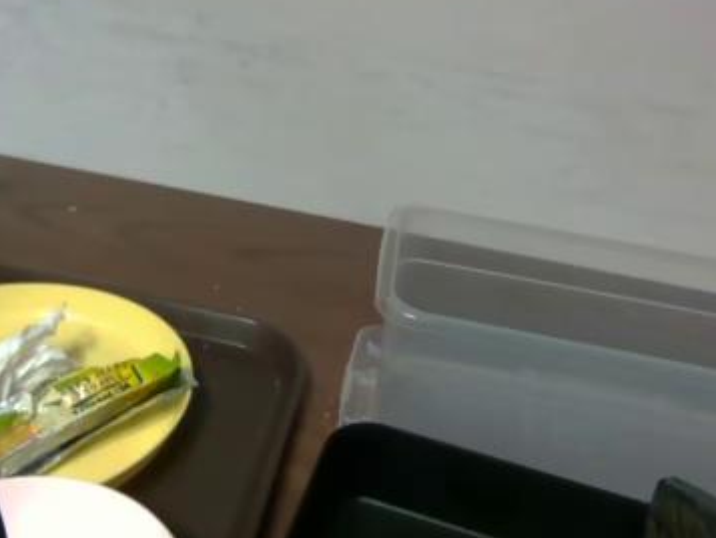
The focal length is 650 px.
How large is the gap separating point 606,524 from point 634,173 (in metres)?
0.37

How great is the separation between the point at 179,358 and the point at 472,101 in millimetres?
349

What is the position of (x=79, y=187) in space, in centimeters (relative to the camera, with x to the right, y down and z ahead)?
(-26.0, -7.6, 59.2)

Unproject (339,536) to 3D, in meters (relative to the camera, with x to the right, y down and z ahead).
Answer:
(-0.009, 0.124, 0.295)

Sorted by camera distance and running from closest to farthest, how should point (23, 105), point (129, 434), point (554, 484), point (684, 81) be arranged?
point (554, 484)
point (129, 434)
point (684, 81)
point (23, 105)

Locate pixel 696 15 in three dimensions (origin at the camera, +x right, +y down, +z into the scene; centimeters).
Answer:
(25.8, -19.3, 52.5)

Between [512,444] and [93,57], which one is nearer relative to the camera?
[512,444]

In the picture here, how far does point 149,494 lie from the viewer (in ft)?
0.96

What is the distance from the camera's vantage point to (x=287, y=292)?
1.596ft

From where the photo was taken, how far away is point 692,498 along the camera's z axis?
85 millimetres

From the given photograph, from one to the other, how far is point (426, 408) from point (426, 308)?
9.1 centimetres

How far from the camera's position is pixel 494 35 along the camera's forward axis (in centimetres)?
54.4

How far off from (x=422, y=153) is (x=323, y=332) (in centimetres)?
22.0

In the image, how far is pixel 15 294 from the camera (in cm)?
38.3

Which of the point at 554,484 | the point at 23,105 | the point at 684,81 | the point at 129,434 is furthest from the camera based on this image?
the point at 23,105

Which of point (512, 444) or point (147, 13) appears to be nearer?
point (512, 444)

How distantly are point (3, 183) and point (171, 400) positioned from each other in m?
0.36

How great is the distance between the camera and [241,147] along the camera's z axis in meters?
0.60

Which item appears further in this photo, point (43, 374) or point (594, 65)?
point (594, 65)

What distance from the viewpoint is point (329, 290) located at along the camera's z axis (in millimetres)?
500

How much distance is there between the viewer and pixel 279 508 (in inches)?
11.90

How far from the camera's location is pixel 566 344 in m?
0.28

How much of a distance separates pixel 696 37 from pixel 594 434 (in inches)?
14.51
